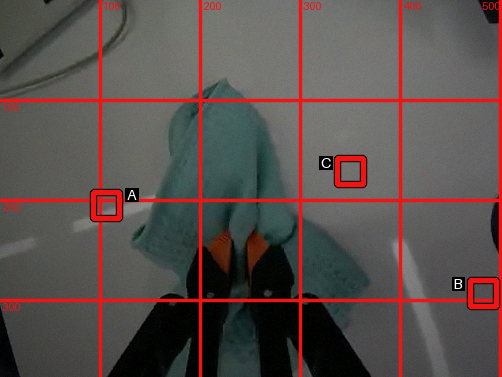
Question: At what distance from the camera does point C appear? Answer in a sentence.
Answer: From where the picture was taken, point C is about 21.0 centimetres away.

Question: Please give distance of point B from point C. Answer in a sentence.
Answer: The direct distance between point B and point C works out to 14.0 centimetres.

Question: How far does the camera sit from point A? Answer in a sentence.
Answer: From where the picture was taken, point A is about 21.9 centimetres away.

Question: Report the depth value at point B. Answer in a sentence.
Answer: From where the picture was taken, point B is about 19.5 centimetres away.

